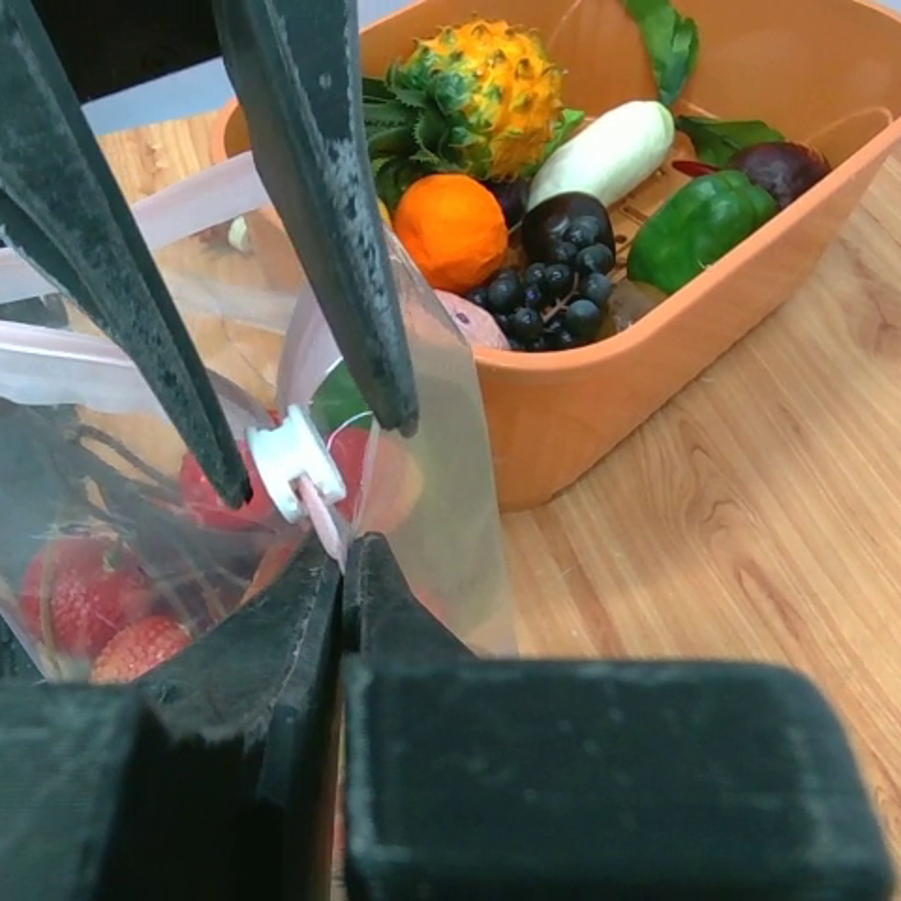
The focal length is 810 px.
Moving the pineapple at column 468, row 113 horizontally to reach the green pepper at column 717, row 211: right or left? Right
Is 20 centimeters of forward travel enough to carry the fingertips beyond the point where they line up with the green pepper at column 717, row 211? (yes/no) No
